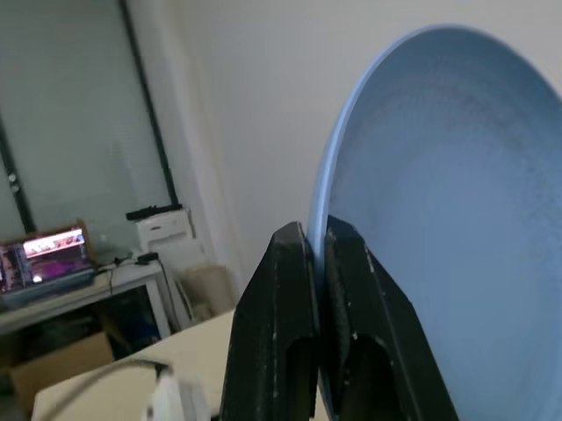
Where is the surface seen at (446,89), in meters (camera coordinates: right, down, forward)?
(0.072, -0.051, 0.146)

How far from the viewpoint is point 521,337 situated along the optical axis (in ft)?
0.51

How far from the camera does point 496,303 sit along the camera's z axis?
15.3 cm

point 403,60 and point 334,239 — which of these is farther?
point 403,60

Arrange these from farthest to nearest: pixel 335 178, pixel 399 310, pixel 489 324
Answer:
pixel 489 324, pixel 335 178, pixel 399 310

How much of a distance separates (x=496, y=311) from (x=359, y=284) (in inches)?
4.78

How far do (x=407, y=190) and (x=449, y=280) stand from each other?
0.135ft

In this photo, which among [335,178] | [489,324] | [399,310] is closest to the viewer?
[399,310]

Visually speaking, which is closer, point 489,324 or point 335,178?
point 335,178

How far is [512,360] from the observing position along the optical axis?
15.1 cm

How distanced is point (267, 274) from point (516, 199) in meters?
0.16

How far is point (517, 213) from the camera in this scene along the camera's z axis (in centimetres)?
17.1

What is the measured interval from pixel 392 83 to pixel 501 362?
12.8 centimetres

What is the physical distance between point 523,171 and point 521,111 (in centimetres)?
3.0

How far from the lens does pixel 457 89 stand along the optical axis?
0.489 feet

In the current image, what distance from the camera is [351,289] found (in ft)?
0.22

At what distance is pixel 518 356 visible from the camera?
152 mm

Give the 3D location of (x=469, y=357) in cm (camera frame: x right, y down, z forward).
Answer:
(8.0, 6.1, 14.2)

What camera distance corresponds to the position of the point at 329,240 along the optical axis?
0.08 meters

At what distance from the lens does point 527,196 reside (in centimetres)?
17.4

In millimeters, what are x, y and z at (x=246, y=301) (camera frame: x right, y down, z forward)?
(-6, 17, 66)

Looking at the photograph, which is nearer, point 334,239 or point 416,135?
point 334,239
